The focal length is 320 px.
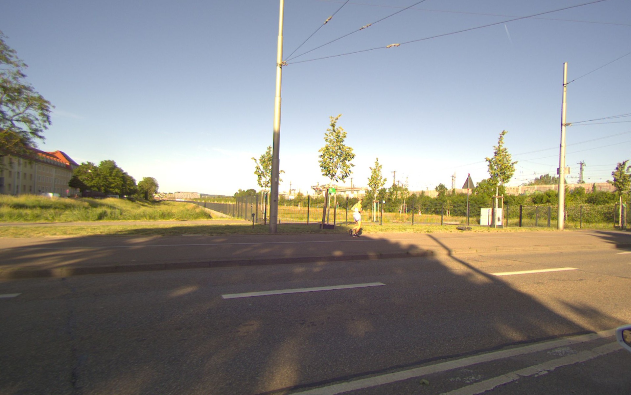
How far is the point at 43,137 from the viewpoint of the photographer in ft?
95.8

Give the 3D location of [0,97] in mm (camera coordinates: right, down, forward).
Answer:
(-25922, -7979, 26398)

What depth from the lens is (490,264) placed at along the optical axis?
8.13 metres

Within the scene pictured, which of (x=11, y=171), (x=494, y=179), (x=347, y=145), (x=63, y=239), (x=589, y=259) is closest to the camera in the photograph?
(x=63, y=239)

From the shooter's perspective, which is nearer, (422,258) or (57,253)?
(57,253)

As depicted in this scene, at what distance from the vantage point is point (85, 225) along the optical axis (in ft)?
35.7

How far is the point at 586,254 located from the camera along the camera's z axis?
1090 cm

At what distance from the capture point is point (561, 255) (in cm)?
1057

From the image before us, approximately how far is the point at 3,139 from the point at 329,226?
112 feet

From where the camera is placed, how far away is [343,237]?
38.1 ft

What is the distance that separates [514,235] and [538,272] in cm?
900

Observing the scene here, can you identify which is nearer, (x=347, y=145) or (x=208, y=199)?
(x=347, y=145)

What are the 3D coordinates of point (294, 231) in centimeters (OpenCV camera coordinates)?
(-91, 119, 1264)

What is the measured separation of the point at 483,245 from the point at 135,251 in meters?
11.1

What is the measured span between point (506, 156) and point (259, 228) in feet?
54.6

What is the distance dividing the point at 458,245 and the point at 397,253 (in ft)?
9.22

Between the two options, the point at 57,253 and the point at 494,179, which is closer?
the point at 57,253

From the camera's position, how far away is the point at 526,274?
7037 millimetres

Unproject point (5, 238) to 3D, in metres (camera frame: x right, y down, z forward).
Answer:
(-8.08, 0.95, 8.37)

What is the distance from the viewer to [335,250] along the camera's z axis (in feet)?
30.9

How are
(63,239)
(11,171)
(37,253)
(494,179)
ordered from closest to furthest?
(37,253) < (63,239) < (494,179) < (11,171)

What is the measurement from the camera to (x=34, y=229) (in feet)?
32.1

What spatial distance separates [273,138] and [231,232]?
4103 mm
